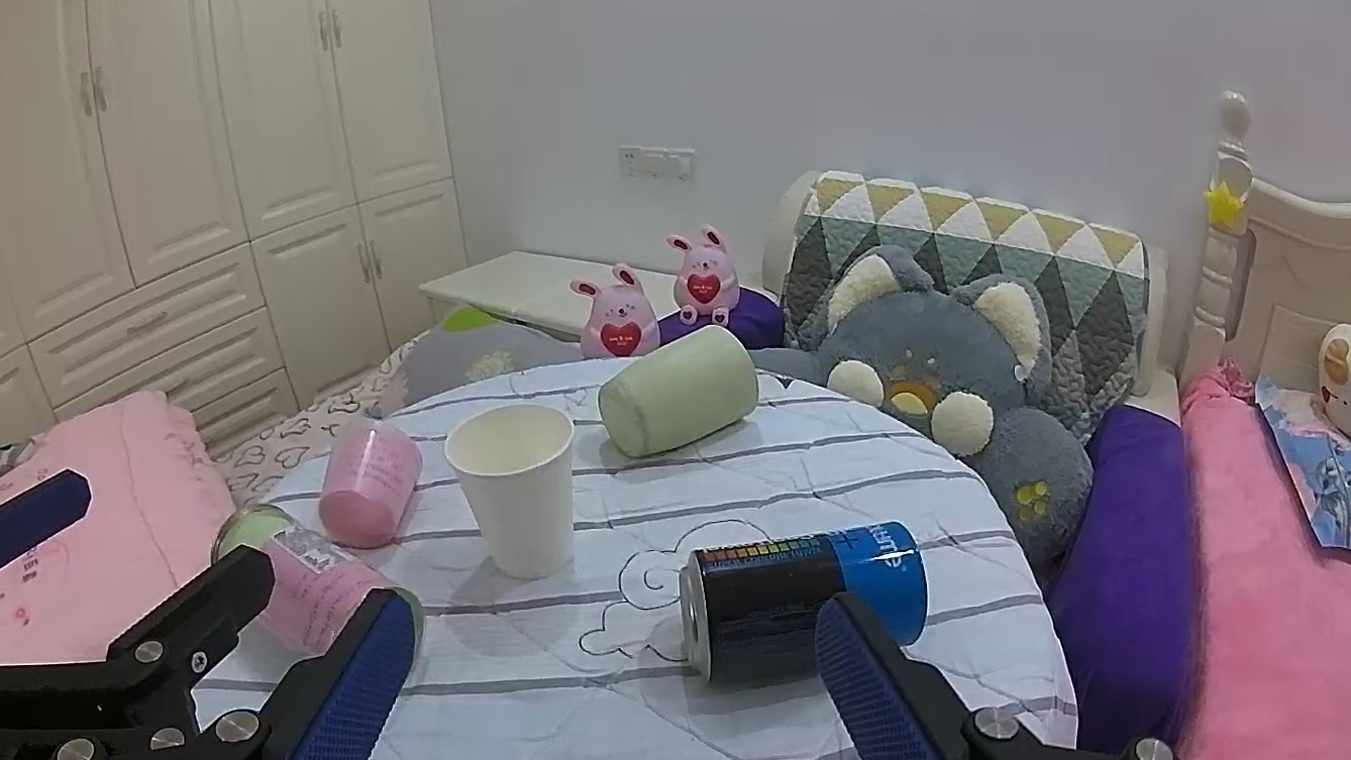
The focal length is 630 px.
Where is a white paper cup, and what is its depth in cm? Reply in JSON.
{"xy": [502, 477], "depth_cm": 31.7}
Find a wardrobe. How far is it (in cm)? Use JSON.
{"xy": [131, 108], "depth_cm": 119.8}
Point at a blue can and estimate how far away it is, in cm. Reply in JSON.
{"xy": [749, 601], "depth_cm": 26.1}
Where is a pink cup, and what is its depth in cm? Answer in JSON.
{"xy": [373, 472], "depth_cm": 39.0}
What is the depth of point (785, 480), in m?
0.422
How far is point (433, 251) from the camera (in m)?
2.145
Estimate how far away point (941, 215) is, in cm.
93.6
